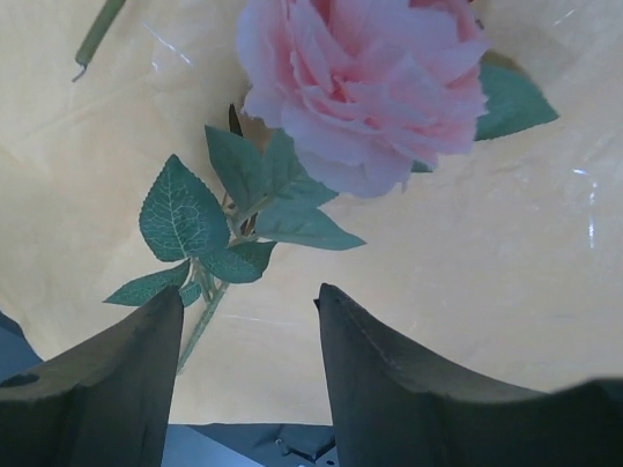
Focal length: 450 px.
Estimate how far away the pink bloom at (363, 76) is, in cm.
11.9
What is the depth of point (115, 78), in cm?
21.1
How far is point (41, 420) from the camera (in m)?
0.051
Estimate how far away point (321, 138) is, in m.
0.121
